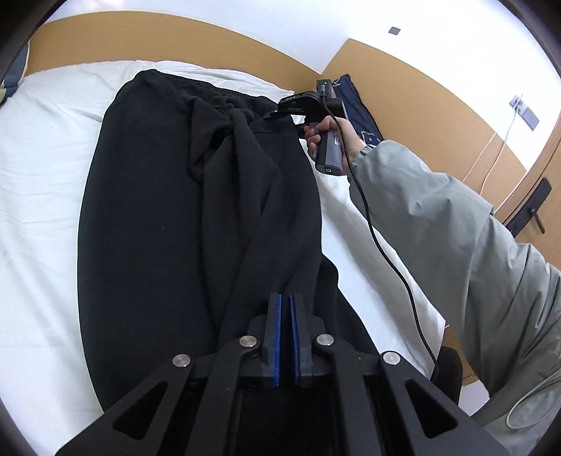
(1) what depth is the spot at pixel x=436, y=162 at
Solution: The spot at pixel x=436, y=162 is at a depth of 734 mm.
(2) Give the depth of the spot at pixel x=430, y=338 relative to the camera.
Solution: The camera is separated from the spot at pixel x=430, y=338 by 261 mm.
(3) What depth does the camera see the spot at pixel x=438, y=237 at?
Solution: Relative to the camera, the spot at pixel x=438, y=237 sits at a depth of 197 mm.
